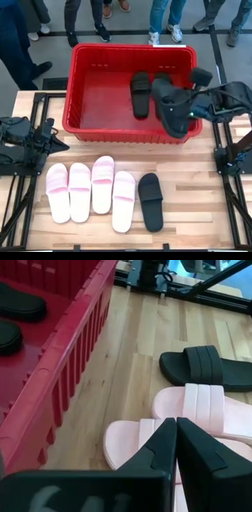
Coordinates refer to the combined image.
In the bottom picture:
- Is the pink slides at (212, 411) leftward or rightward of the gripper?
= right
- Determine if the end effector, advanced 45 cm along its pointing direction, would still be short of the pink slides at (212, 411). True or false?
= false
